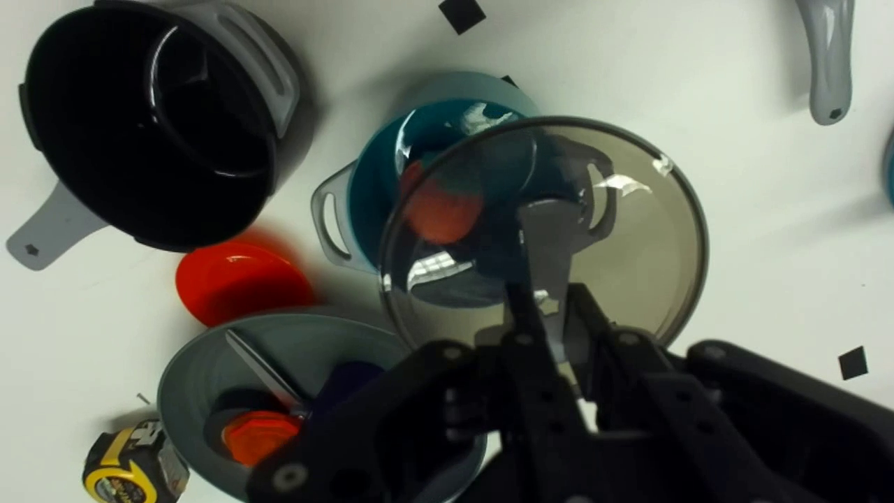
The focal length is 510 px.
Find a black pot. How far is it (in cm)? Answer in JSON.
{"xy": [159, 88], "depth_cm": 29.9}
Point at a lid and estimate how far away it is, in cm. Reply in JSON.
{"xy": [554, 203], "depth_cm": 16.9}
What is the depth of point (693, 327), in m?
0.386
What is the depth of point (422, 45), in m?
0.293
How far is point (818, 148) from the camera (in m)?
0.315
